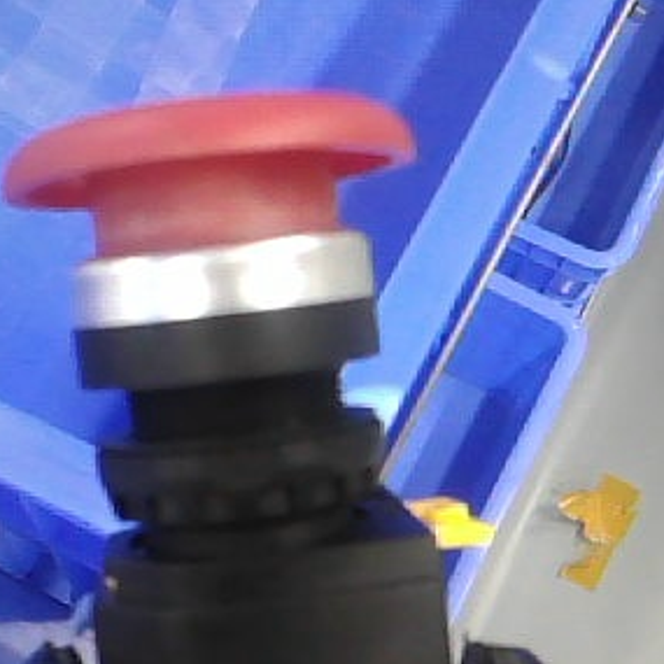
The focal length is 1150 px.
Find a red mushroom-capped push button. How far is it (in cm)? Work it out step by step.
Location: (238, 168)
Endpoints: (8, 196), (413, 147)
Apparent size = √((413 - 8)² + (196 - 147)²) = 408 px
Physical size ≈ 3.7 cm
Depth = focal length · physical size / apparent size = 1150 · 3.7 / 408 = 10.4 cm
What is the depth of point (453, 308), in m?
0.270
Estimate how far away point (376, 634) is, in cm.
10.3
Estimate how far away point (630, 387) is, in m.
1.347
